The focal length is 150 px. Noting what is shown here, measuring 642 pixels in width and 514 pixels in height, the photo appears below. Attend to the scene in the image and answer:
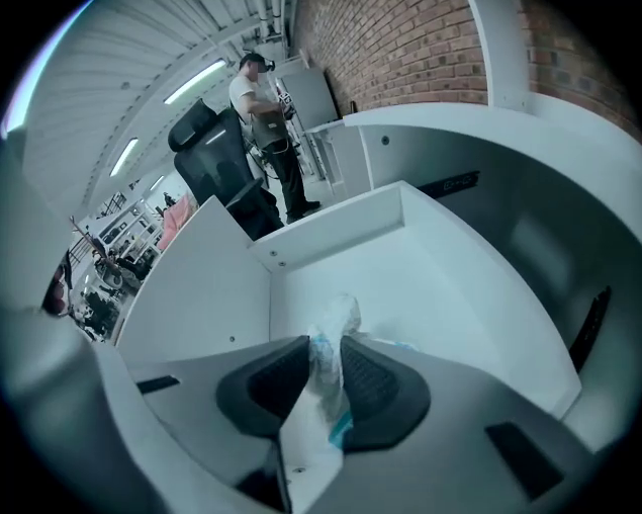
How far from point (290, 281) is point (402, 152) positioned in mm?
303

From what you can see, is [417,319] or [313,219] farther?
[313,219]

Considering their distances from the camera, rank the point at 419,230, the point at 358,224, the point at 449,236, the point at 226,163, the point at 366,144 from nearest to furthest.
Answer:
the point at 449,236 → the point at 366,144 → the point at 419,230 → the point at 358,224 → the point at 226,163

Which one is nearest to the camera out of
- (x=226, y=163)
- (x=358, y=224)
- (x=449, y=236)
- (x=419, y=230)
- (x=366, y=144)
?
(x=449, y=236)

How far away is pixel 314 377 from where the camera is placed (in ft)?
0.327

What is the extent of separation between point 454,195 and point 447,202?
0.028m

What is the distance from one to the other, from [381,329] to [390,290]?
0.185 feet

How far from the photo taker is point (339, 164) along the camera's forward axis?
72.9 centimetres

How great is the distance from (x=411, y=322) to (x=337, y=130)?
82.1 cm

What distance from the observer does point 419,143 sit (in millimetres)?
196

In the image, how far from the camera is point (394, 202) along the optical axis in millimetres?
240

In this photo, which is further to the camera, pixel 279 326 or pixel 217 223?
pixel 279 326

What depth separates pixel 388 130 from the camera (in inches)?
7.15

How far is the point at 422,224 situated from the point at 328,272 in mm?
172

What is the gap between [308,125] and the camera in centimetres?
166.7

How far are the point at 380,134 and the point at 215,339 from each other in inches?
13.70

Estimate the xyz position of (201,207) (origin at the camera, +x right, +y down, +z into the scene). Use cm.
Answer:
(-16.7, -6.9, 17.7)

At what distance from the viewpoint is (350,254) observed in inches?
10.69

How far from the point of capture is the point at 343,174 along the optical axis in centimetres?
76.7

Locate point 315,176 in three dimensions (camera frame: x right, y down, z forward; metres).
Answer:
(-0.089, -1.381, 2.439)

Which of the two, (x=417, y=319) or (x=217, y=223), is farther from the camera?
(x=217, y=223)

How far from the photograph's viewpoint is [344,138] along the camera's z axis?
0.637m

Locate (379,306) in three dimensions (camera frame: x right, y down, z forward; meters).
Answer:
(0.080, 0.067, 0.195)
